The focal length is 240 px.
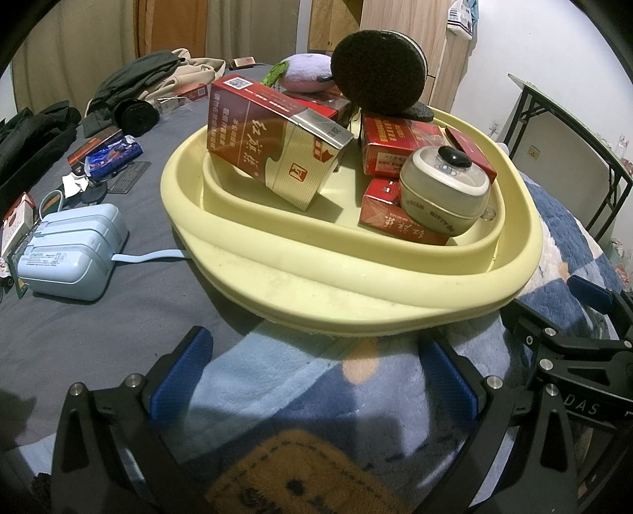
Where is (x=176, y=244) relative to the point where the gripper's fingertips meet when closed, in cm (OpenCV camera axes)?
(-8.6, -4.7, 0.4)

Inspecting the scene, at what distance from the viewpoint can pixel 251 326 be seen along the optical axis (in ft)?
0.36

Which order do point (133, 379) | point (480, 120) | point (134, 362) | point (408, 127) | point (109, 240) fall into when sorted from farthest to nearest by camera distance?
1. point (480, 120)
2. point (408, 127)
3. point (109, 240)
4. point (134, 362)
5. point (133, 379)

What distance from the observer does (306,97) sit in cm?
15.8

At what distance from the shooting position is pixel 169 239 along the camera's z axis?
137mm

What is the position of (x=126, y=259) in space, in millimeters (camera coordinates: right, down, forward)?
(-121, -3, 123)

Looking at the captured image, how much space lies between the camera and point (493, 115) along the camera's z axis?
119.7 cm

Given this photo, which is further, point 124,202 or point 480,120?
point 480,120

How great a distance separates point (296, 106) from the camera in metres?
0.11

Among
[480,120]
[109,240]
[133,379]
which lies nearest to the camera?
[133,379]

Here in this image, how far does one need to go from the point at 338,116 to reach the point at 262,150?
80 millimetres

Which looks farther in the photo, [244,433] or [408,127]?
[408,127]

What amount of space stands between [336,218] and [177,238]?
0.10 m

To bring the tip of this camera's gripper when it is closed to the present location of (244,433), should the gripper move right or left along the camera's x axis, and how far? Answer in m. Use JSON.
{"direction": "left", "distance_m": 0.028}

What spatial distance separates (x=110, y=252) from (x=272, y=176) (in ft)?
0.38

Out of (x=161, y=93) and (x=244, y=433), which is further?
(x=161, y=93)

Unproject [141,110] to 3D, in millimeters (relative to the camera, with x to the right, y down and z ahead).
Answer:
(-242, -215, 223)

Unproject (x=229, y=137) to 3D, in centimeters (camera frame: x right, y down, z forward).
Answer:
(-5.0, -7.4, 12.3)

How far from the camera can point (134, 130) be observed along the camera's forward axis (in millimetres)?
230

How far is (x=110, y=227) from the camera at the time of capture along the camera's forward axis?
114mm

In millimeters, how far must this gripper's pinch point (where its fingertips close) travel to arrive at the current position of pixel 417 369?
60

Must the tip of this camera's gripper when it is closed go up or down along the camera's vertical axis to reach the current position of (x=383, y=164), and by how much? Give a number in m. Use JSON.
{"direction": "up", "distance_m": 0.093}

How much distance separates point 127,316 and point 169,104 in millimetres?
352

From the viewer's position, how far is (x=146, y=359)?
9.3 centimetres

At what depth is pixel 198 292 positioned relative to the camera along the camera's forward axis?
11.6 cm

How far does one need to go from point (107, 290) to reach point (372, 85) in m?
0.22

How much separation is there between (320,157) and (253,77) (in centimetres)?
41.4
